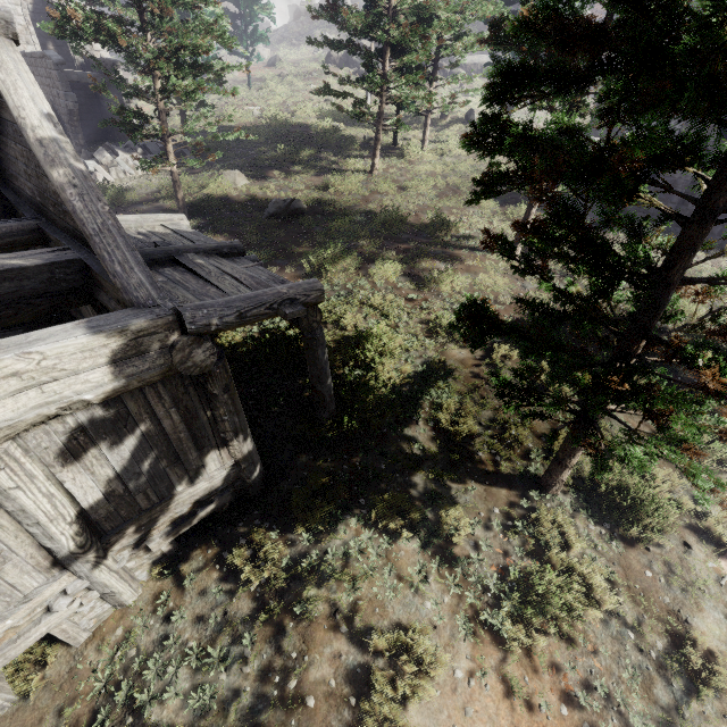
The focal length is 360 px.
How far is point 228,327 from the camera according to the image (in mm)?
4934

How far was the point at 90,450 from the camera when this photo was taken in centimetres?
435

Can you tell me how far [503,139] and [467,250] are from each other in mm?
10509

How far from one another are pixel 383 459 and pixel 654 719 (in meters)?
5.29

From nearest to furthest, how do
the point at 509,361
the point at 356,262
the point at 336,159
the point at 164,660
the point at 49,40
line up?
1. the point at 164,660
2. the point at 509,361
3. the point at 356,262
4. the point at 336,159
5. the point at 49,40

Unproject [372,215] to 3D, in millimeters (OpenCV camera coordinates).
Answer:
(389, -6774, 16609)

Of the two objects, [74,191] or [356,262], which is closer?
[74,191]

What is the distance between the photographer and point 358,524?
653cm

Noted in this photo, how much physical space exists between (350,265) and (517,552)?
33.0 feet

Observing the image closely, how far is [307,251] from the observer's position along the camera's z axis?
1391cm

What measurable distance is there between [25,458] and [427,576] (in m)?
5.68

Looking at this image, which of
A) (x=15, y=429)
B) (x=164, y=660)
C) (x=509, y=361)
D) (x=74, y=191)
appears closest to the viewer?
(x=15, y=429)

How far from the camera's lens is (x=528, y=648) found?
217 inches

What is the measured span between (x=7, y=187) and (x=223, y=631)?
961cm

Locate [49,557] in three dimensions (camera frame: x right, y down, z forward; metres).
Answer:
(-3.92, 2.42, 4.54)

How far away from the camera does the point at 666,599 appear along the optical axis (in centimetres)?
604

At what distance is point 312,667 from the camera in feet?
16.5

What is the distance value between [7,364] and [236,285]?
296 cm

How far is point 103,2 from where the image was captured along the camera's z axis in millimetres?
16469

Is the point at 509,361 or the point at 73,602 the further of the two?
the point at 509,361

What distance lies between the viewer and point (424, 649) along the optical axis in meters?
5.25

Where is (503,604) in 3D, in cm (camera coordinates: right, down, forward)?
(222, 382, 575)

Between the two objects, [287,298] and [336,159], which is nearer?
[287,298]
